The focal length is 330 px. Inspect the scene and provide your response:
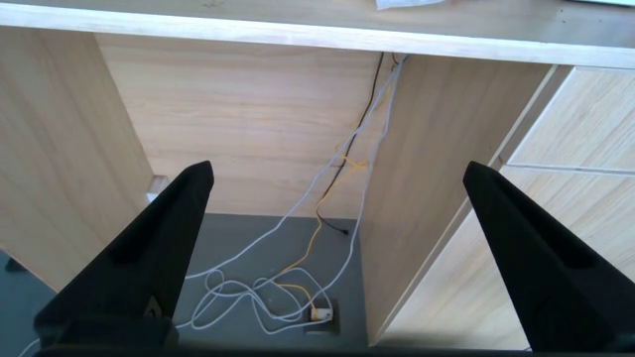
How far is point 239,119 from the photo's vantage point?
0.980m

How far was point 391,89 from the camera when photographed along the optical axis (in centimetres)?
85.4

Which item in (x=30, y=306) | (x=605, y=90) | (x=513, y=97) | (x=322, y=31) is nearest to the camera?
(x=322, y=31)

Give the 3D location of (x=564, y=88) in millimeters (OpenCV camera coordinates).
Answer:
(223, -88, 306)

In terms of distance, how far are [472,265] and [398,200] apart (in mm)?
277

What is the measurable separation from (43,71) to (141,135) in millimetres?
370

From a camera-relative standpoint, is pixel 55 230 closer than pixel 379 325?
Yes

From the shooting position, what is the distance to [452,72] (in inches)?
22.26

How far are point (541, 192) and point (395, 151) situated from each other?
463 mm

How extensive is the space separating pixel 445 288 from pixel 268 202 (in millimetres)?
754

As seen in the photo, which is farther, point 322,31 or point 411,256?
point 411,256

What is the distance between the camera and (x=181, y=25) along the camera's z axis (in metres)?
0.261

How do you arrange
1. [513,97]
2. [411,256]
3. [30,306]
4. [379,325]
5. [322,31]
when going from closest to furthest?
1. [322,31]
2. [513,97]
3. [411,256]
4. [379,325]
5. [30,306]

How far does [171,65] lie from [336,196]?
66.6 cm

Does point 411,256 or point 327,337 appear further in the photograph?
point 327,337

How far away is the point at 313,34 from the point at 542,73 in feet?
0.816

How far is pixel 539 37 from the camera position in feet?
0.911

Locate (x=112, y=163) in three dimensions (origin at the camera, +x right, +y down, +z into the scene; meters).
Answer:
(-0.560, -0.061, 0.907)

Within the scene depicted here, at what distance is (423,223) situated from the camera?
0.653m

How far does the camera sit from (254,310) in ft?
3.573

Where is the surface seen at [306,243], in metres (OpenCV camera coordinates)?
(-0.047, 0.214, 1.237)

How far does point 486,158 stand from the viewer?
438 mm

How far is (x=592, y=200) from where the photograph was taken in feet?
1.389
